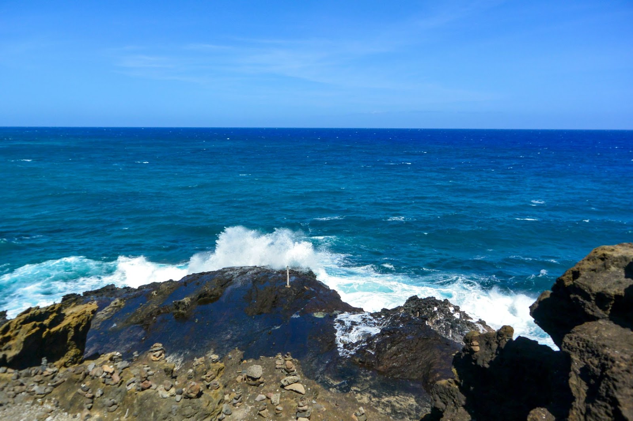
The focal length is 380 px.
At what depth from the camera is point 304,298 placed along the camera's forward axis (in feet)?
72.3

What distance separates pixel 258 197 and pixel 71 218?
2355cm

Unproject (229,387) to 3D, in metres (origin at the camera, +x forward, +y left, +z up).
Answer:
(14.70, 3.39, -6.91)

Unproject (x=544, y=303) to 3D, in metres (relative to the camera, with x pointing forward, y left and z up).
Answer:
(9.62, -5.83, -2.37)

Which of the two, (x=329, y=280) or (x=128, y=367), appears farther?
(x=329, y=280)

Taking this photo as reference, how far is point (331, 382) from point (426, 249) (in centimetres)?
2254

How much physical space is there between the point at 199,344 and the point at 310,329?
541 cm

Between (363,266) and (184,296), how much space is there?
48.1 ft

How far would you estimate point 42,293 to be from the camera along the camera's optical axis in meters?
25.2

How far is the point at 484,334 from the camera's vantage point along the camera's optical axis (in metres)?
10.7

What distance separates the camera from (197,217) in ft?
147

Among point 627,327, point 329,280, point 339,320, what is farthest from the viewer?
point 329,280

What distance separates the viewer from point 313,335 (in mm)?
18578

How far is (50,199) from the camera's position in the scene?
51344 millimetres

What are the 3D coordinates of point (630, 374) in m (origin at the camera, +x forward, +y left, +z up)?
(6.36, -5.30, -2.77)

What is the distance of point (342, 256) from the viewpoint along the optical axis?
33344 mm

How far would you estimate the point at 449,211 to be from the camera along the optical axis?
4881 centimetres

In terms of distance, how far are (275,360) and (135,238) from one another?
2646 centimetres

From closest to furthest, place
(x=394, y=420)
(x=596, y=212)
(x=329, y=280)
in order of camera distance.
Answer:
1. (x=394, y=420)
2. (x=329, y=280)
3. (x=596, y=212)

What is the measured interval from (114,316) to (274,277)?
9309mm

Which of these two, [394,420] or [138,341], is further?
[138,341]

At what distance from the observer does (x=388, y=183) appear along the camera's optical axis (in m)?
68.9

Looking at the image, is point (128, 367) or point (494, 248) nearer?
point (128, 367)
